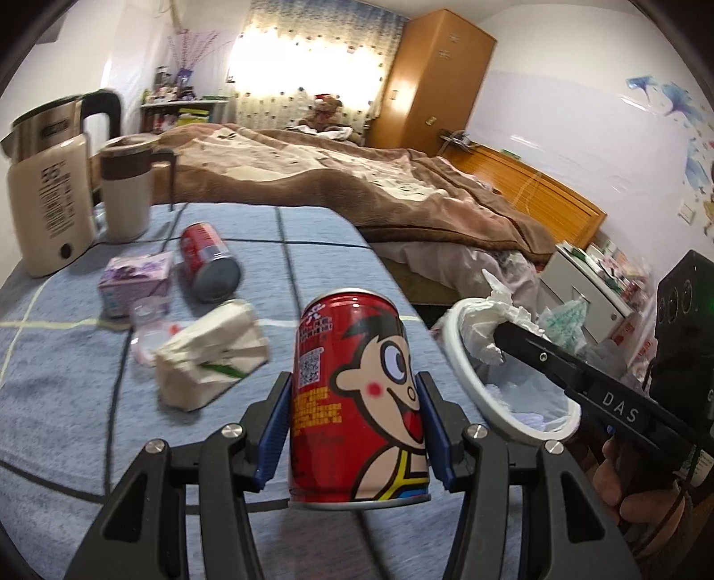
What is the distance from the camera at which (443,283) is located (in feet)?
2.583

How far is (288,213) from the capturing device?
43.5 cm

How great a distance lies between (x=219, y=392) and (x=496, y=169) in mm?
1940

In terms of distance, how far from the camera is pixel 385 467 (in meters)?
0.071

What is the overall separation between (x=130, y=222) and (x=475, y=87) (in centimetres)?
254.5

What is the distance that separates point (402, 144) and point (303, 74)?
1257 mm

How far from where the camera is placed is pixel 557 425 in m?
0.262

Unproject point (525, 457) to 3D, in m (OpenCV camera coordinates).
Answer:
(0.054, 0.047, 0.063)

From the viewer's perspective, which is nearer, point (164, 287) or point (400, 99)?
point (164, 287)

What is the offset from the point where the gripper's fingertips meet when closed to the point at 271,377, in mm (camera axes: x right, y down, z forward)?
(-63, 19, 71)

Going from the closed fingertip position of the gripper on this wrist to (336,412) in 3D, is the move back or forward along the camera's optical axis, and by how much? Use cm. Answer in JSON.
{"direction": "back", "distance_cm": 4.9}

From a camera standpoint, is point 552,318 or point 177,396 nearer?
point 177,396

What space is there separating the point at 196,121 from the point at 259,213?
2.118 meters

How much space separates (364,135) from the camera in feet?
7.747

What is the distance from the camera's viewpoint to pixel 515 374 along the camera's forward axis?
0.400 m

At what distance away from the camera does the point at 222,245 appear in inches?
9.56

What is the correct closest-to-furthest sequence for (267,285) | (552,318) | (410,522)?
1. (410,522)
2. (267,285)
3. (552,318)

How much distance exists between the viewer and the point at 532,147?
128.7 cm

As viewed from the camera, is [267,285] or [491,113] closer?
[267,285]

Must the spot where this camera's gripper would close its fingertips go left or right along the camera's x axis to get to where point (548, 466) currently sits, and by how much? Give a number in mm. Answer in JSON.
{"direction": "right", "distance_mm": 56}

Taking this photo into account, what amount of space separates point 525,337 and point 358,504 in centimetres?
12.9

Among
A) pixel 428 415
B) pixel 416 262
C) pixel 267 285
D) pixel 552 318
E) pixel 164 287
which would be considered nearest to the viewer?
pixel 428 415

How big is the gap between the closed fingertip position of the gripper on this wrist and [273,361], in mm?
105

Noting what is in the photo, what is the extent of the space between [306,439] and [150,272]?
8.38 inches

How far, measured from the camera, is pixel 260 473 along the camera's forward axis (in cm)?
6.5

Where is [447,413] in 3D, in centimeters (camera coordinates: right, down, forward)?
(3.2, 3.7, 8.5)

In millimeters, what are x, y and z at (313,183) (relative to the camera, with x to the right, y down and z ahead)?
(-94, -297, 607)
